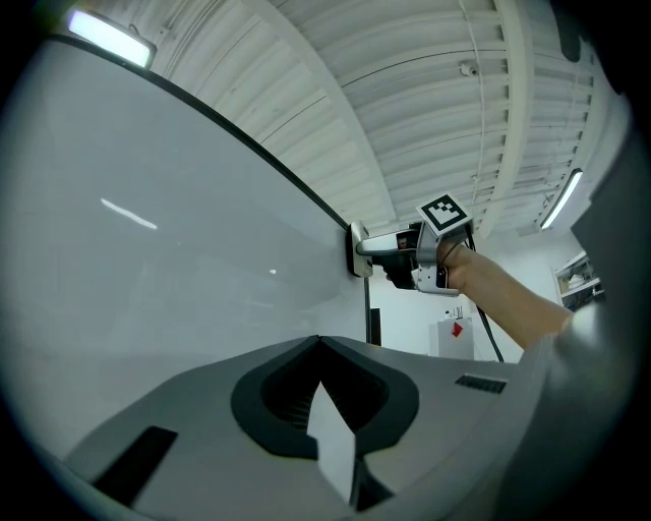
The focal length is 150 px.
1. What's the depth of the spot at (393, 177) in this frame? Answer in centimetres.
About 153.1 cm
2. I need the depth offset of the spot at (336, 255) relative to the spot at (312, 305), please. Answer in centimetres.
About 7.6 cm
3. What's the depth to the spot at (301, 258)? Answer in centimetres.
About 22.8 cm
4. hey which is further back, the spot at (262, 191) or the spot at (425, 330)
The spot at (425, 330)
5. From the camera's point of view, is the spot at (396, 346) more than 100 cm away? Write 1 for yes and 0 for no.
1
